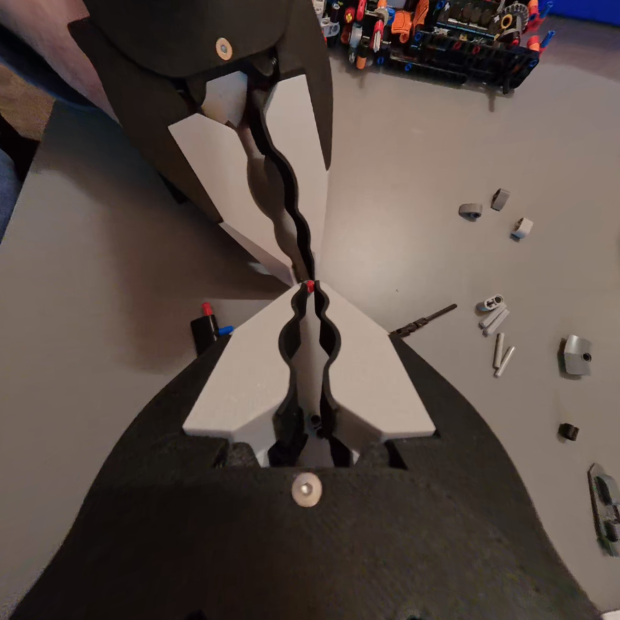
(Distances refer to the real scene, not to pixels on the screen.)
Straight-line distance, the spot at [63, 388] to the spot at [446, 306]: 9.7 inches.
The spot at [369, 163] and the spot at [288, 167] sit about 4.1 inches from each other.
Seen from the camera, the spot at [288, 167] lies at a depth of 5.1 inches.
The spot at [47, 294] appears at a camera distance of 6.4 inches.
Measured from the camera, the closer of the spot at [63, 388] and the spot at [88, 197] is the spot at [63, 388].
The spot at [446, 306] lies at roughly 7.2 inches from the camera.
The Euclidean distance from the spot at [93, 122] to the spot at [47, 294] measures 5.2 inches.
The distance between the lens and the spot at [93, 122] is 7.5 inches.
